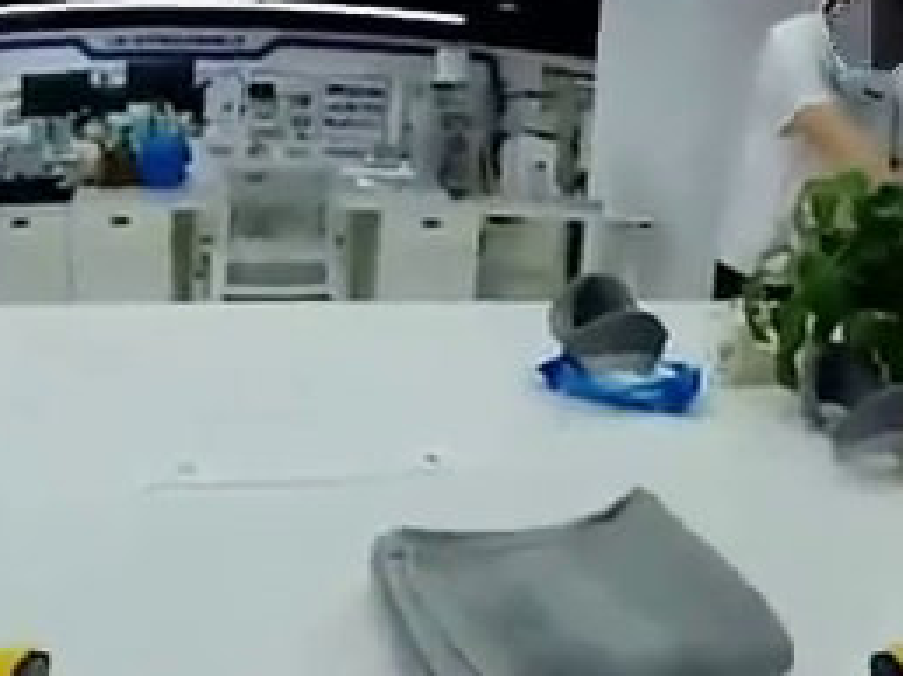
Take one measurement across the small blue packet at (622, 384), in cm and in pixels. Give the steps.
Actual size ~ 17.2 cm
Edges: (543, 379), (700, 389)
Size in the image = sqrt((700 - 543)**2 + (389 - 379)**2) = 157 px
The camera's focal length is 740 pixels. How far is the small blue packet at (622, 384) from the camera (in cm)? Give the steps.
Depth = focal length * actual size / size in the image = 740 * 17.2 / 157 = 81.1 cm
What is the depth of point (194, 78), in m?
5.46
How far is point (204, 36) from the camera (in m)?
5.45
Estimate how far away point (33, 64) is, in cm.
520.2
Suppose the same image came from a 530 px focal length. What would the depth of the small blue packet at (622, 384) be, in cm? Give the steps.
Depth = focal length * actual size / size in the image = 530 * 17.2 / 157 = 58.1 cm
